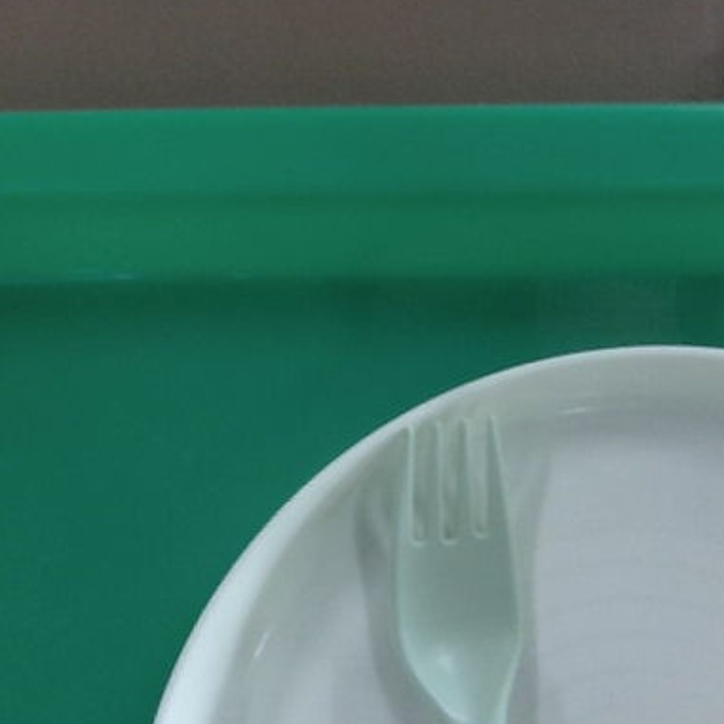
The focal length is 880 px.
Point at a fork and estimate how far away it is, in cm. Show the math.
Pixel: (457, 595)
Edge pixels: (401, 646), (520, 635)
Apparent size = sqrt((520 - 401)^2 + (646 - 635)^2) = 120 px
True size: about 2.3 cm
Depth = focal length * true size / apparent size = 880 * 2.3 / 120 = 16.9 cm
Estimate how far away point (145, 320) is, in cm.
17.4
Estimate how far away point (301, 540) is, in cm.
15.8
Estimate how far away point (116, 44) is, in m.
0.176
